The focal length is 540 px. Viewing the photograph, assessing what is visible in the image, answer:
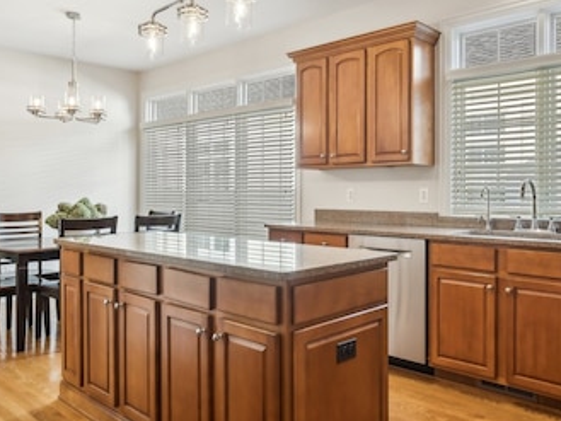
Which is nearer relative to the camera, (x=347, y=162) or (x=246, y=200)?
(x=347, y=162)

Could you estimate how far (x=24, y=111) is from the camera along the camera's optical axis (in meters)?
6.01

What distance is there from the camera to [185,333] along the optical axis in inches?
89.7

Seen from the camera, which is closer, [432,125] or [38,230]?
[432,125]

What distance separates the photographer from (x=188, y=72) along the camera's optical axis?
625 cm

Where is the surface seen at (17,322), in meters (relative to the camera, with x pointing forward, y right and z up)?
(4.10, -1.88, -0.80)

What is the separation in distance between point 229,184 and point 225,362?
3.80 metres

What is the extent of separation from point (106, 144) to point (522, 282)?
5289 mm

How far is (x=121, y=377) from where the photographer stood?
2.67 m

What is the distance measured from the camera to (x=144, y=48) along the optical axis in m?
5.83

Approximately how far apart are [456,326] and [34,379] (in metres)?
2.60

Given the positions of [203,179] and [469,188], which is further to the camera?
[203,179]

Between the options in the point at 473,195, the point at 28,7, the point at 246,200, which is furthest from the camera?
the point at 246,200

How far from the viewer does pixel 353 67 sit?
398 centimetres

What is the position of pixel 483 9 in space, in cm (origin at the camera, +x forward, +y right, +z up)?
(356, 140, 138)

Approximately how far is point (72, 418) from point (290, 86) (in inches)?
134

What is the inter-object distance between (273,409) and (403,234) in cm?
176

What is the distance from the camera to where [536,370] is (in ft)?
9.32

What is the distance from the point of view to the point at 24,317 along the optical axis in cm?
414

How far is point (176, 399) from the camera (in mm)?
2340

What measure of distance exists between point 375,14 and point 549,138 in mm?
1735

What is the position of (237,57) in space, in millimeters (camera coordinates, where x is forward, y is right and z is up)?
(5597, -428, 1603)

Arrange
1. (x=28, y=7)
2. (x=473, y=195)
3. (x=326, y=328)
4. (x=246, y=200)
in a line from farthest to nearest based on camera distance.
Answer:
(x=246, y=200)
(x=28, y=7)
(x=473, y=195)
(x=326, y=328)
